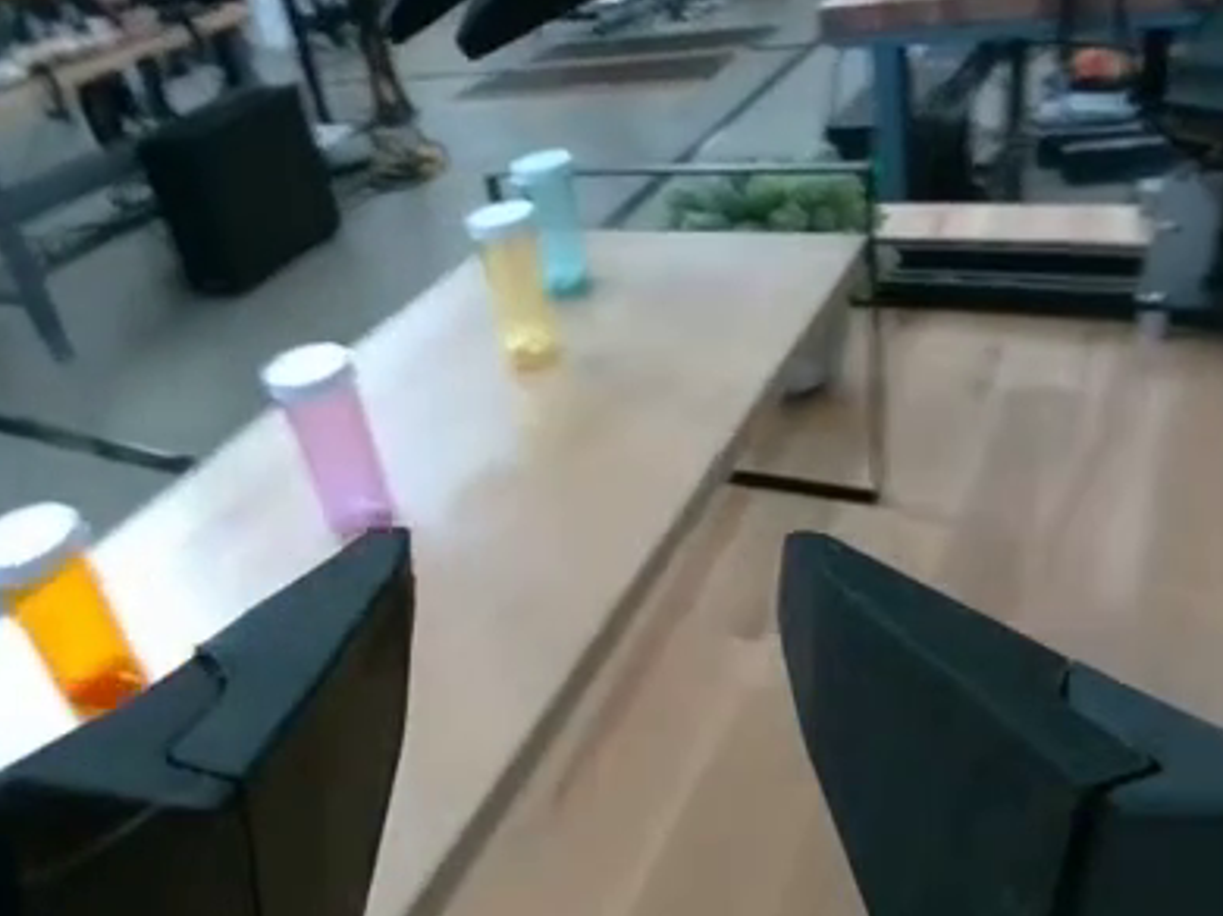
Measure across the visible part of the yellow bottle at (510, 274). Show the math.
True size ≈ 6.6 cm
Opposite edges: (498, 206), (528, 369)
Apparent size = √((528 - 498)² + (369 - 206)²) = 166 px
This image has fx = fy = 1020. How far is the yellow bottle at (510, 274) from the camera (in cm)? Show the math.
Depth = focal length · true size / apparent size = 1020 · 6.6 / 166 = 40.6 cm
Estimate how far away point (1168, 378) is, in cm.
56.5
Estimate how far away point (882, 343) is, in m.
0.66
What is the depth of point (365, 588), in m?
0.09
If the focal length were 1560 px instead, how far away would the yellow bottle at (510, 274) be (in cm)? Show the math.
Depth = focal length · true size / apparent size = 1560 · 6.6 / 166 = 62.0 cm
